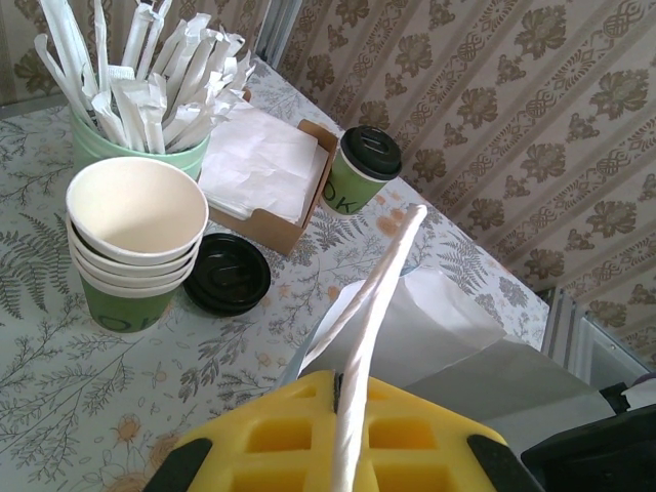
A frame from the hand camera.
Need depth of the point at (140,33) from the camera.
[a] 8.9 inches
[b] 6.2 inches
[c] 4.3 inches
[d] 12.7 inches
[d] 12.7 inches
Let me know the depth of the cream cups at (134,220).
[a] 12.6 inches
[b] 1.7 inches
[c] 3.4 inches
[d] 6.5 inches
[a] 12.6 inches
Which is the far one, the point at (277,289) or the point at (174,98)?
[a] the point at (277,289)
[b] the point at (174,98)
[a] the point at (277,289)
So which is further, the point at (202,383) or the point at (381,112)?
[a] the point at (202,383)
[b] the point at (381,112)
[b] the point at (381,112)
